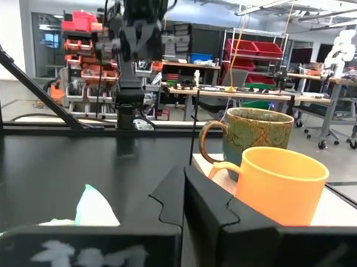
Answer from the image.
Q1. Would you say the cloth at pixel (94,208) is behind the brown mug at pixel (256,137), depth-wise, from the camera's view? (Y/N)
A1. N

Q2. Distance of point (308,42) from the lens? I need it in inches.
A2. 186.1 in

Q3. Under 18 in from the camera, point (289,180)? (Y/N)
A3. Y

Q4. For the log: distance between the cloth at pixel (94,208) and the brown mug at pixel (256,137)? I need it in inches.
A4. 9.8 in

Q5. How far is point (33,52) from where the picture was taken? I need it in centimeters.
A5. 433.2 cm

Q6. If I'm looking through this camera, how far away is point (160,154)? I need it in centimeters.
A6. 60.5 cm

